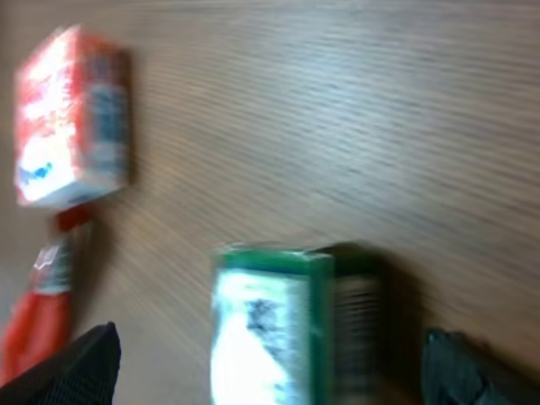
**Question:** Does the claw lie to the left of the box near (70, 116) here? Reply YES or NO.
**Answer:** NO

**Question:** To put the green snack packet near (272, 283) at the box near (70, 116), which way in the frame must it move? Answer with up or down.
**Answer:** Up

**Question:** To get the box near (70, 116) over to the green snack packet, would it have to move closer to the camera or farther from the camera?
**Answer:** Closer

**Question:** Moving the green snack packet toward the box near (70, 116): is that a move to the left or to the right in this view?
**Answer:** Left

